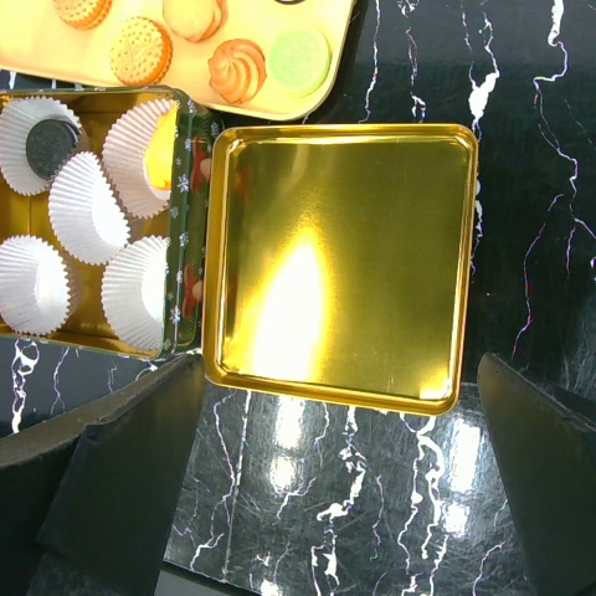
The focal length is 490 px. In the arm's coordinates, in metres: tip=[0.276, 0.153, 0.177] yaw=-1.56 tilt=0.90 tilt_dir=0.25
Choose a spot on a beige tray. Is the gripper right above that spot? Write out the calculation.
Beige tray: pixel (21, 36)
Spot straight below the gripper: (419, 332)
Gap right in the image ≈ -0.308 m
Gap up in the image ≈ 0.233 m
Image right, in the arm's axes = (cos(yaw), sin(yaw)) = (cos(-1.56), sin(-1.56)) = (0.011, -1.000)
Image up, in the arm's axes = (-sin(yaw), cos(yaw)) = (1.000, 0.011)
Move = gap right × image right + gap up × image up = -0.308 × (0.011, -1.000) + 0.233 × (1.000, 0.011) = (0.230, 0.311) m
New position = tip + move = (0.276, 0.153) + (0.230, 0.311) = (0.506, 0.464) m
Length of the move = √(0.230² + 0.311²) = 0.387 m
Lined up (within 0.02 m)? 0.387 ≥ 0.02, so no
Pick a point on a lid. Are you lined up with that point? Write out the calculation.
Lid: pixel (342, 224)
Spot straight below the gripper: (419, 332)
Gap right in the image ≈ -0.049 m
Gap up in the image ≈ 0.072 m
Image right, in the arm's axes = (cos(yaw), sin(yaw)) = (cos(-1.56), sin(-1.56)) = (0.011, -1.000)
Image up, in the arm's axes = (-sin(yaw), cos(yaw)) = (1.000, 0.011)
Move = gap right × image right + gap up × image up = -0.049 × (0.011, -1.000) + 0.072 × (1.000, 0.011) = (0.071, 0.050) m
New position = tip + move = (0.276, 0.153) + (0.071, 0.050) = (0.347, 0.203) m
Length of the move = √(0.071² + 0.050²) = 0.087 m
Lined up (within 0.02 m)? 0.087 ≥ 0.02, so no
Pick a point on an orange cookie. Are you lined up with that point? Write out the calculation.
Orange cookie: pixel (139, 56)
Spot straight below the gripper: (419, 332)
Gap right in the image ≈ -0.190 m
Gap up in the image ≈ 0.194 m
Image right, in the arm's axes = (cos(yaw), sin(yaw)) = (cos(-1.56), sin(-1.56)) = (0.011, -1.000)
Image up, in the arm's axes = (-sin(yaw), cos(yaw)) = (1.000, 0.011)
Move = gap right × image right + gap up × image up = -0.190 × (0.011, -1.000) + 0.194 × (1.000, 0.011) = (0.192, 0.192) m
New position = tip + move = (0.276, 0.153) + (0.192, 0.192) = (0.468, 0.345) m
Length of the move = √(0.192² + 0.192²) = 0.272 m
Lined up (within 0.02 m)? 0.272 ≥ 0.02, so no
